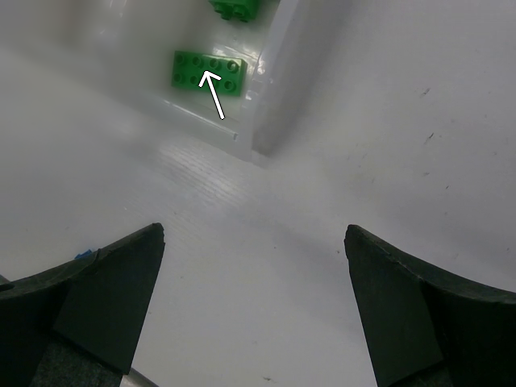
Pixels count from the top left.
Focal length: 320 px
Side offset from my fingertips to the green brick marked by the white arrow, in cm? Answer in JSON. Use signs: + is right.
{"right_cm": -4.7}
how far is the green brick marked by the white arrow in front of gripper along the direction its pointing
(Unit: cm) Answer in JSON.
{"estimate_cm": 17.6}
